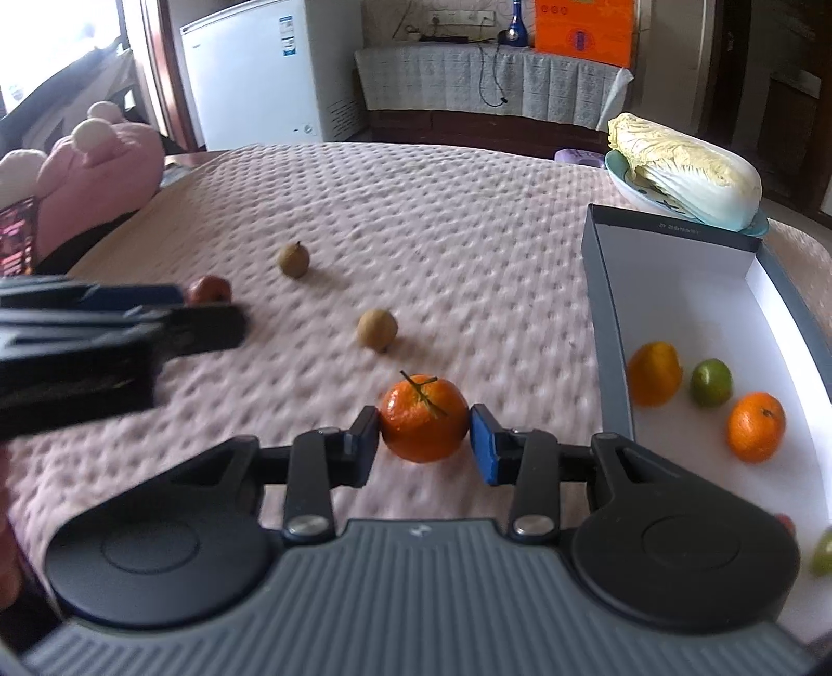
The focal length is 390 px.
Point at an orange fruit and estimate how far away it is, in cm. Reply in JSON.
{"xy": [423, 412], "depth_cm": 13.0}
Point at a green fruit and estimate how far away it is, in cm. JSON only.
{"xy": [712, 384], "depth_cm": 16.5}
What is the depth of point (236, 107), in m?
1.61
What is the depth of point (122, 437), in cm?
18.1
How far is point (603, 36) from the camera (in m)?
1.09
